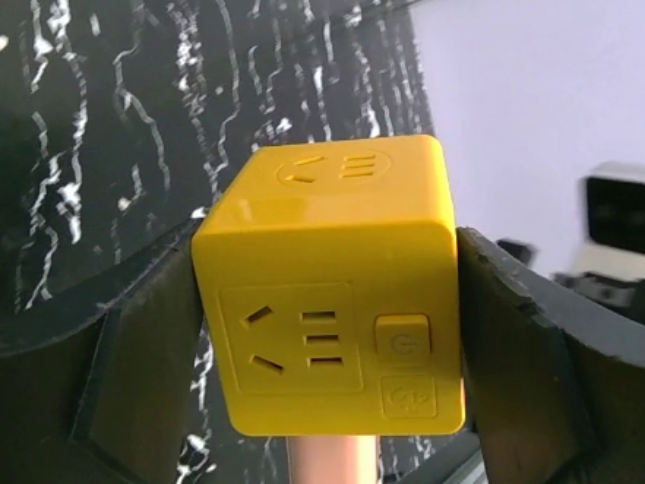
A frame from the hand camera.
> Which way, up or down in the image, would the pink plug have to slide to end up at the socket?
up
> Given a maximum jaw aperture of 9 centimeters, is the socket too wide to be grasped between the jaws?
nope
